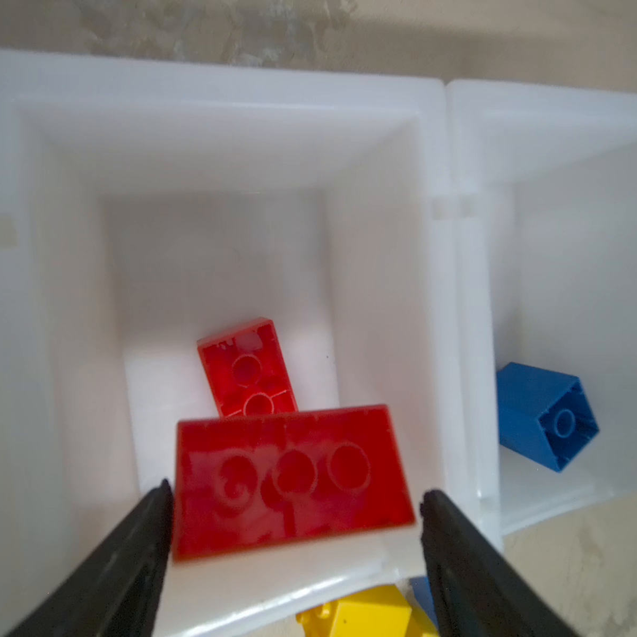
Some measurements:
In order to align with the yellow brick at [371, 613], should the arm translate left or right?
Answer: Right
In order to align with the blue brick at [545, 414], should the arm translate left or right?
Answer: Right
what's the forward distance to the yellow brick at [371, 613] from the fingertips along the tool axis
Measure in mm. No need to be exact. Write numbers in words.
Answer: Twenty millimetres
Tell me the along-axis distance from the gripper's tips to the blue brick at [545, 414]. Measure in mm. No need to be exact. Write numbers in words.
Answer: Seventy-three millimetres
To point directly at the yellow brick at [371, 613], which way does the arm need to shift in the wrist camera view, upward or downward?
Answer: Down
